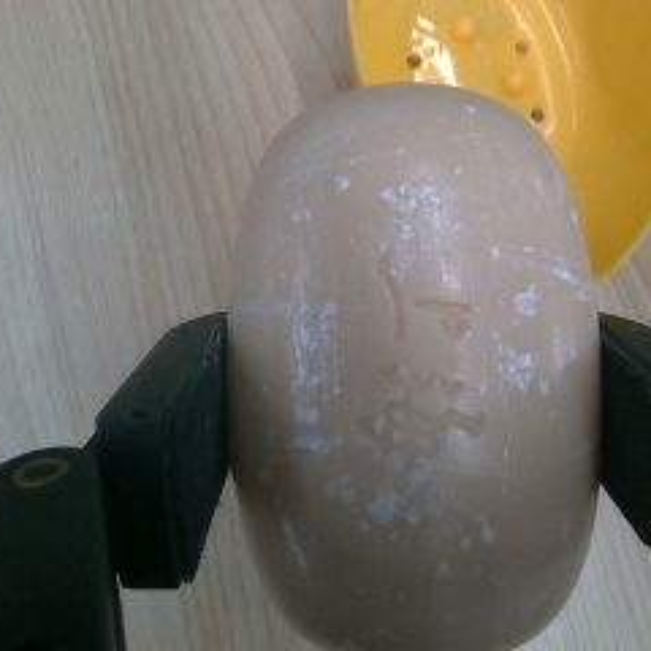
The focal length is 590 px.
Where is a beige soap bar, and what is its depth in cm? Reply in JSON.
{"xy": [413, 348], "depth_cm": 7.0}
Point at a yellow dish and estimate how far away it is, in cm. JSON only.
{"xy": [573, 61], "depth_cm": 17.4}
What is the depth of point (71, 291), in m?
0.184
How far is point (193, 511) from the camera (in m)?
0.072
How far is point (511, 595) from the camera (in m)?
0.071
